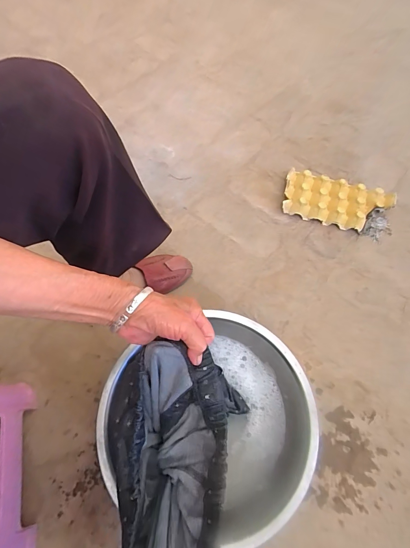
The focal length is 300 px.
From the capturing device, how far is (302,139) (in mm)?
937

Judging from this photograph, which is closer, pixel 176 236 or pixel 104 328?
pixel 104 328

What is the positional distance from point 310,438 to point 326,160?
0.75 m

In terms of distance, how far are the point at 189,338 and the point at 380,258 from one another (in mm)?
639

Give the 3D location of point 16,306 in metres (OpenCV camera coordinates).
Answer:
(-0.168, 0.029, 0.271)

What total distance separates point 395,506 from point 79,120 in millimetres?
765

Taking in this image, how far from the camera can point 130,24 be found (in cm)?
113.6

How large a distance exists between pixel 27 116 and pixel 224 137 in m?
0.74

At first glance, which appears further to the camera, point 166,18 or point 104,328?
point 166,18

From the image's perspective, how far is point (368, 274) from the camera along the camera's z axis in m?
0.74

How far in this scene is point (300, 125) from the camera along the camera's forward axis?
0.95 m

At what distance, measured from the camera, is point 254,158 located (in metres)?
0.87

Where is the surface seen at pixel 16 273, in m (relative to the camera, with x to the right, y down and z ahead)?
(-0.165, 0.000, 0.266)

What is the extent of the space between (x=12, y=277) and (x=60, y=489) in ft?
1.50

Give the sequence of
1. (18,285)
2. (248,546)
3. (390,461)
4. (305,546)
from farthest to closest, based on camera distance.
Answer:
1. (390,461)
2. (305,546)
3. (248,546)
4. (18,285)

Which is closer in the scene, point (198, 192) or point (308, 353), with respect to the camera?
point (308, 353)

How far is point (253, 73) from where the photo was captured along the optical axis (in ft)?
3.53

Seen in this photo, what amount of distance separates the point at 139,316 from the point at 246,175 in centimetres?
65.4

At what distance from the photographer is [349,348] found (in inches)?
26.07

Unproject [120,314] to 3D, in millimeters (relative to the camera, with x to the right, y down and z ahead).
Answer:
(-86, 42, 311)

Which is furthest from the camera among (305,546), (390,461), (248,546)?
(390,461)

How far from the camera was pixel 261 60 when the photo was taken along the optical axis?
3.554ft

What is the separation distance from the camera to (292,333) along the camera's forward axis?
672mm
